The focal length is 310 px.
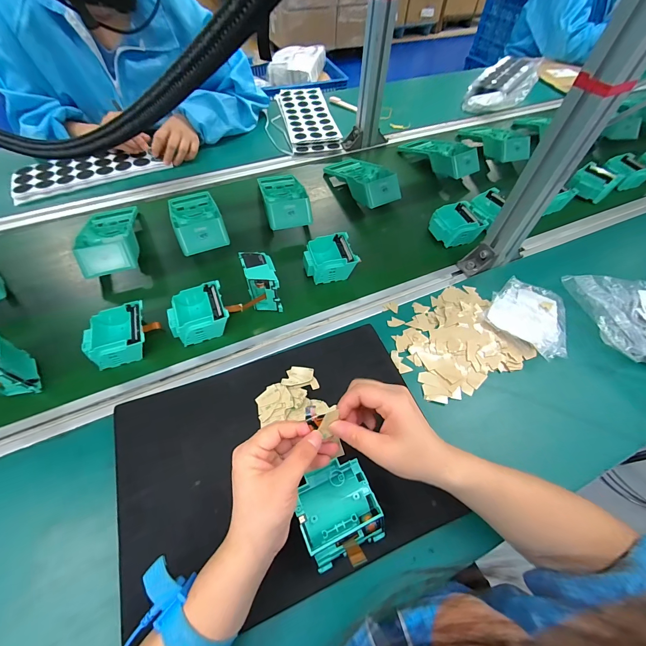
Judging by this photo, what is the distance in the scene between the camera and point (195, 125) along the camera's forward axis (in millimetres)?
684

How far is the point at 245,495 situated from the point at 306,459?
2.19 inches

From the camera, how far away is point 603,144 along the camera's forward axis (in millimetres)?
772

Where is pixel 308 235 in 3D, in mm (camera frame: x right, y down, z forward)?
(-28, -166, 585)

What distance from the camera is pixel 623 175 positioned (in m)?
0.65

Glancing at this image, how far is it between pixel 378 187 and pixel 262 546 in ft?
1.90

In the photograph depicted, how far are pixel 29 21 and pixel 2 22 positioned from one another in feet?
0.15

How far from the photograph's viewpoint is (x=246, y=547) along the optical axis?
9.12 inches

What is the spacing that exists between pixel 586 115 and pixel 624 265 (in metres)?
0.76

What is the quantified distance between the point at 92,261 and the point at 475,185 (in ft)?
2.48

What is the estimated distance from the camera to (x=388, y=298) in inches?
19.26

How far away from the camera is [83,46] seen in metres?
0.63

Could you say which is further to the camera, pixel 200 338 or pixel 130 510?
pixel 200 338

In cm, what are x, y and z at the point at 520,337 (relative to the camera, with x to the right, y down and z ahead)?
(28.3, 2.1, 43.9)

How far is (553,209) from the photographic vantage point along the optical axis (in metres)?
0.61

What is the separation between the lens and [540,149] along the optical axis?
1.281 feet

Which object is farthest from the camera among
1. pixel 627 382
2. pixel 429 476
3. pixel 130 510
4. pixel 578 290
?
pixel 578 290

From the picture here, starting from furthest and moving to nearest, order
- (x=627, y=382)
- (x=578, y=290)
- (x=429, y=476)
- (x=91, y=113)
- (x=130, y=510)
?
(x=91, y=113) > (x=578, y=290) > (x=627, y=382) > (x=130, y=510) > (x=429, y=476)

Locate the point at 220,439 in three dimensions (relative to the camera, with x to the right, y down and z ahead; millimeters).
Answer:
(-118, 135, 356)

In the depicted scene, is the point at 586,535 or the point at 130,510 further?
the point at 130,510

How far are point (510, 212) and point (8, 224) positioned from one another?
0.88m

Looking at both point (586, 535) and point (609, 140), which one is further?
point (609, 140)

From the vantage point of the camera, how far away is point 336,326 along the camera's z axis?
457 mm
